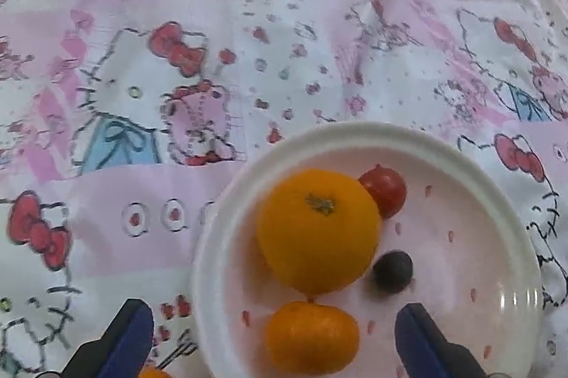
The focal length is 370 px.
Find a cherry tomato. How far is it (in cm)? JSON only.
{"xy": [384, 191], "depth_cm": 20.4}
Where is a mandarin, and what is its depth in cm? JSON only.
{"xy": [312, 338], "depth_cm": 15.8}
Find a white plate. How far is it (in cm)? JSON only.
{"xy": [211, 280], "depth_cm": 18.2}
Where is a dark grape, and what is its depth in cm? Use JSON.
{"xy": [393, 271], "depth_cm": 19.7}
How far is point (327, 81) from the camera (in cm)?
24.3
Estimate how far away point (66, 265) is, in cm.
17.9
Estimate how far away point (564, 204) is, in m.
0.222
